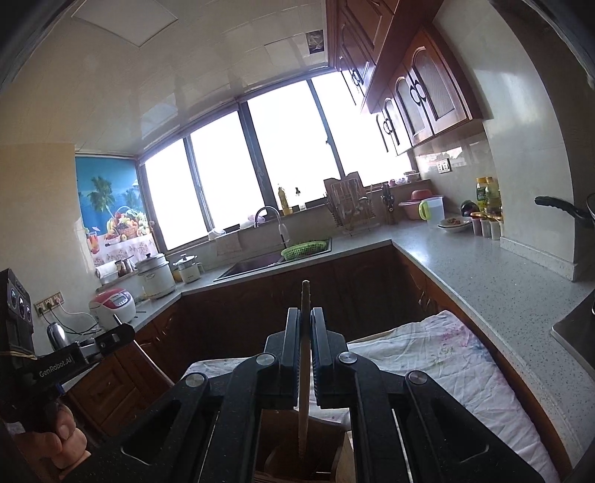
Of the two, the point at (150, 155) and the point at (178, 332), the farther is the point at (150, 155).
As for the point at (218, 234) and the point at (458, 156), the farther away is the point at (218, 234).
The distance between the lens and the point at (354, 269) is 124 centimeters.
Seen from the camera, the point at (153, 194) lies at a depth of 205 centimeters.
